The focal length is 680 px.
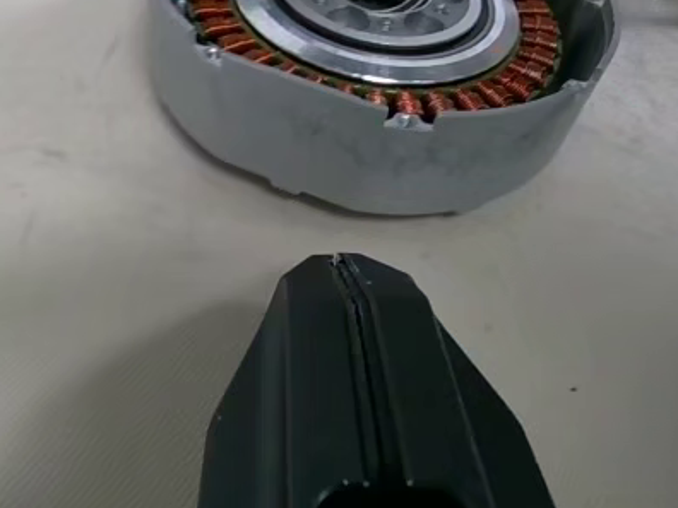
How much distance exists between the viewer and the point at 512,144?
4.04 inches

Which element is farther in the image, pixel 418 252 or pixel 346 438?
pixel 418 252

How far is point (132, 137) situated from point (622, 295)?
0.275 ft

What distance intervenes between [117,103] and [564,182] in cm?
8.1

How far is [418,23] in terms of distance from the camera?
11.5 centimetres

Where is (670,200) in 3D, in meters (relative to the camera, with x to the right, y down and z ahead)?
(0.059, -0.010, 0.125)

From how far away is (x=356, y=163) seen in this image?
0.098 meters

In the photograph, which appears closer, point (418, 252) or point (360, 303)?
point (360, 303)

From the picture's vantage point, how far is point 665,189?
4.98 inches

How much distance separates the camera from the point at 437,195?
106 mm

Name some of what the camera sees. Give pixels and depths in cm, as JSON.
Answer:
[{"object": "motor housing", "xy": [384, 28], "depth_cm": 11.3}]

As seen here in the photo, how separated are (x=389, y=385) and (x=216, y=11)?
2.92 inches

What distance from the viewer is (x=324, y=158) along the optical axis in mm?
99

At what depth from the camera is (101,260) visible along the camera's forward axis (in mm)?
96

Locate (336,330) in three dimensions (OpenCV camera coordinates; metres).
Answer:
(0.000, 0.008, 0.070)

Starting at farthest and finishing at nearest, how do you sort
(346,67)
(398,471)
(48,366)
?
(346,67)
(48,366)
(398,471)

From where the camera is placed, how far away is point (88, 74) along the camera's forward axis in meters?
0.120
